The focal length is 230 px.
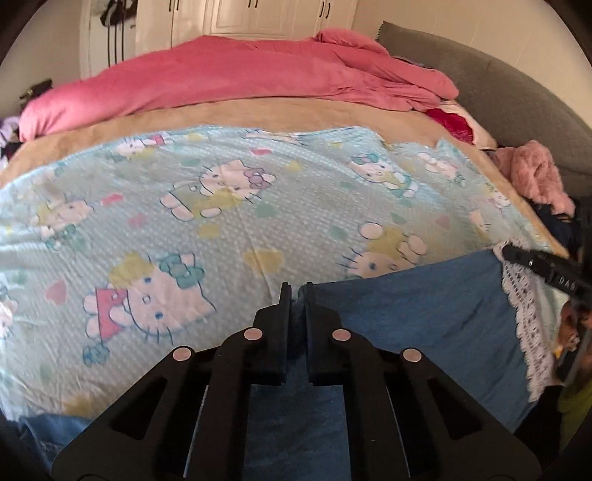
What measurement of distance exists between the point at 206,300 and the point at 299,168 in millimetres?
202

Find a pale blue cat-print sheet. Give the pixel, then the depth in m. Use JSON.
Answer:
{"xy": [222, 221], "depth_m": 0.214}

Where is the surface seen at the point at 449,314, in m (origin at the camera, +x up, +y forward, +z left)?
(-0.062, 0.144, -0.123)

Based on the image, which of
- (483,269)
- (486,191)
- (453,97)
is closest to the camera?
(483,269)

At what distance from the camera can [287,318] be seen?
3.49 inches

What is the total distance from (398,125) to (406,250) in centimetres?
53.8

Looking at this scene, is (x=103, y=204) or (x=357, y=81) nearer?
(x=103, y=204)

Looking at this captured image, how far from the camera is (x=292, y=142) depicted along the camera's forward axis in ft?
1.072

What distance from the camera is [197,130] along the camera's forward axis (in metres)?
0.320

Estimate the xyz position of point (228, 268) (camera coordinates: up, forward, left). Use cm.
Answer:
(-2.7, 18.4, 5.6)

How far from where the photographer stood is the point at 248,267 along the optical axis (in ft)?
0.614

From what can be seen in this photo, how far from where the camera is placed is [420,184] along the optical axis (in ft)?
1.029

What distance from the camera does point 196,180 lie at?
24.8cm

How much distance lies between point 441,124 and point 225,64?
943 mm

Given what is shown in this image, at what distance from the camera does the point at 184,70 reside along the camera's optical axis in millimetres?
402

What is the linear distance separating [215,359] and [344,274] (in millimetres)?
152

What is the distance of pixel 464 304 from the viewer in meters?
0.151

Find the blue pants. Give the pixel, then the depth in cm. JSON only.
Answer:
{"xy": [425, 314], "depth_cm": 14.2}

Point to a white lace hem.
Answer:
(518, 318)

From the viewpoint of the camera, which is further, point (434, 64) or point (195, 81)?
point (434, 64)

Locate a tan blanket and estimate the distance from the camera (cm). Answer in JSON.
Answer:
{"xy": [259, 114], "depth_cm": 41.7}

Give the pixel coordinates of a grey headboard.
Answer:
(500,93)

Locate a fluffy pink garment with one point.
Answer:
[532,173]
